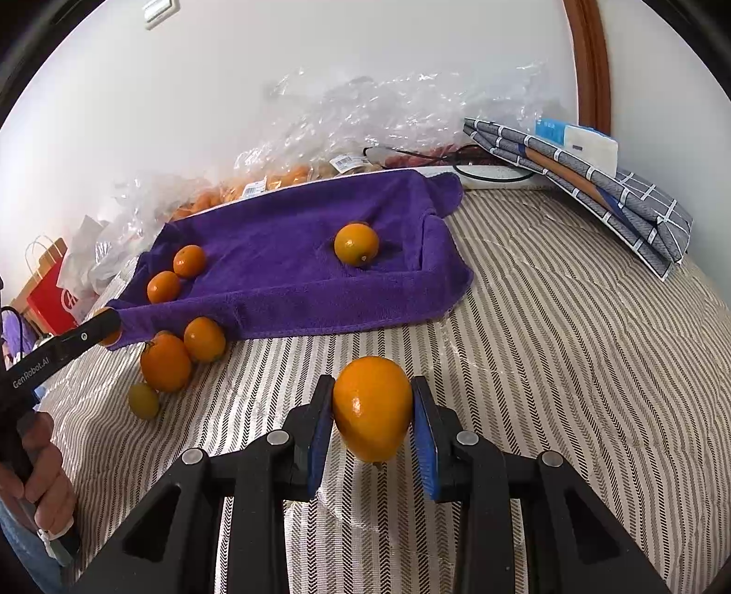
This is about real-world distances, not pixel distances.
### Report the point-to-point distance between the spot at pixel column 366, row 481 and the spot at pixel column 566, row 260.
Roughly 226 millimetres

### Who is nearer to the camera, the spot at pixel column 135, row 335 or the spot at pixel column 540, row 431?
The spot at pixel column 540, row 431

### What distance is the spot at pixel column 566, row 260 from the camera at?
Roughly 200 millimetres

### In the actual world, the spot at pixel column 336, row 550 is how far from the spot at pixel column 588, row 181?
Roughly 344 millimetres

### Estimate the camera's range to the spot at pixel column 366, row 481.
Roughly 111 millimetres

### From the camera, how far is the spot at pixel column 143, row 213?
Roughly 345 millimetres

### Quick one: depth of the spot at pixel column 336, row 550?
Roughly 86 millimetres

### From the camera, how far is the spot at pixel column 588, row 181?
Roughly 202 millimetres

